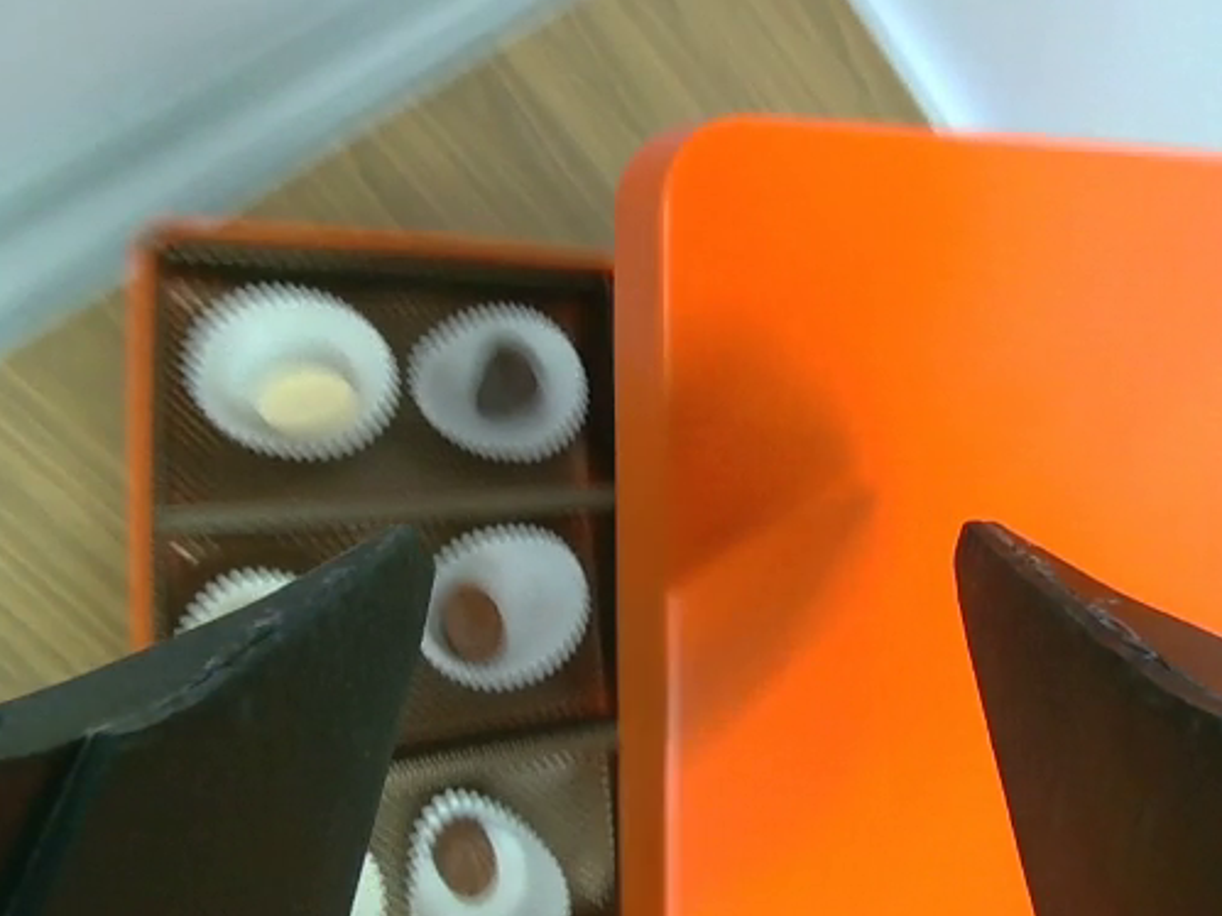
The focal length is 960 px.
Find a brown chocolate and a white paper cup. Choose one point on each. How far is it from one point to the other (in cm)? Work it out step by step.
Brown chocolate: pixel (461, 848), depth ≈ 39.5 cm
White paper cup: pixel (265, 334), depth ≈ 38.6 cm
Gap across the image ≈ 22.6 cm
Depth gap = 39.5 - 38.6 = 0.9 cm
Total distance = √(gap across the image² + depth gap²) = √(22.6² + 0.9²) = 22.6 cm
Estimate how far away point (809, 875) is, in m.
0.18
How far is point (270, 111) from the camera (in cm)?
42.0
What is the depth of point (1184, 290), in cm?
20.7
